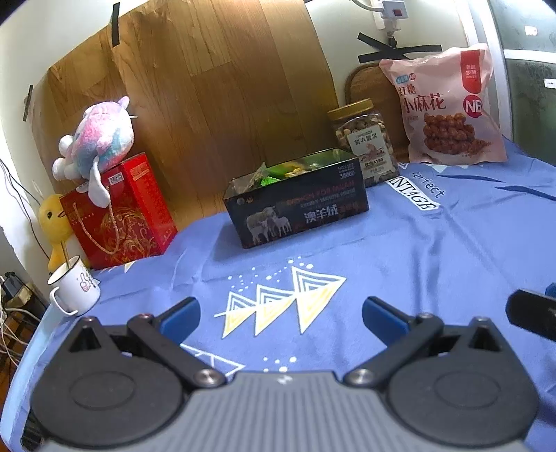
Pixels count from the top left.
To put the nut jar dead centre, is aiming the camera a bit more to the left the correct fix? no
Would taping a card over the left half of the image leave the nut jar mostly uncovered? yes
